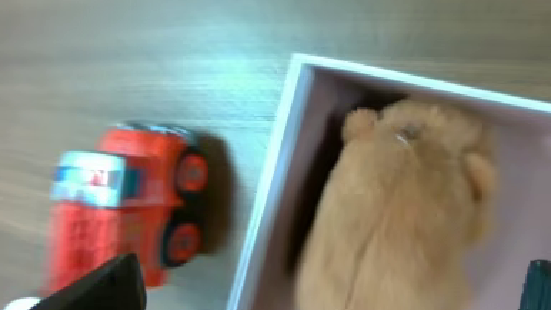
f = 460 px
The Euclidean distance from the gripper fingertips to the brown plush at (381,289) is 0.064 meters.
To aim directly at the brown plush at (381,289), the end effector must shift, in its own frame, down.
